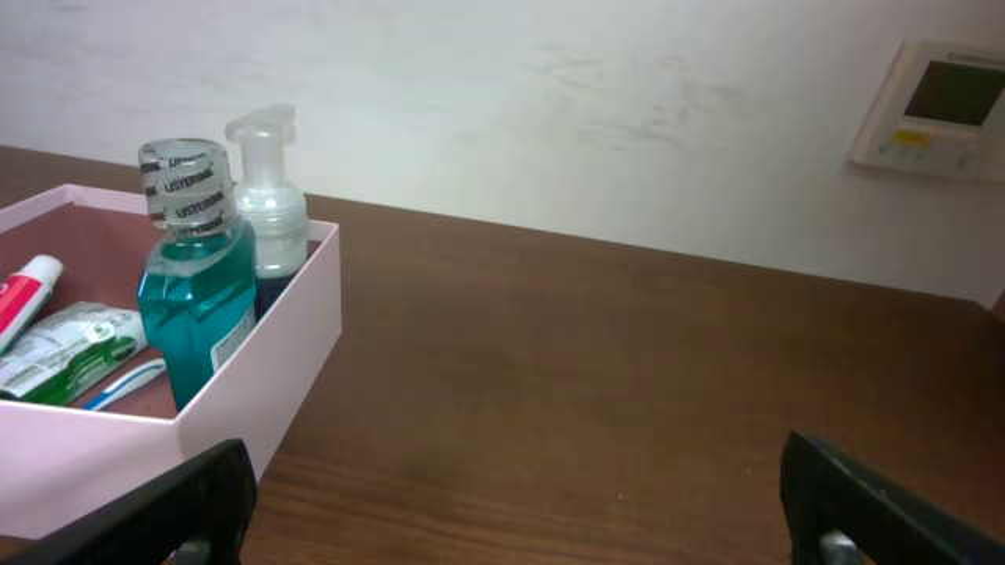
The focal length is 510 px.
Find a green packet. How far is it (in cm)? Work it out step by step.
Position in the image: (85, 339)
Opposite edges: (43, 320), (91, 385)
Size in the image = sqrt((91 - 43)^2 + (385 - 320)^2) = 81 px
Real size ≈ 5.0 cm
Distance = focal length * real size / size in the image = 510 * 5.0 / 81 = 31.5 cm
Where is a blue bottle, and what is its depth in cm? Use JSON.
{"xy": [197, 281], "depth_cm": 20.8}
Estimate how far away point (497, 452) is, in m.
0.317
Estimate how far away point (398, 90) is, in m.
0.568
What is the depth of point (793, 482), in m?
0.083
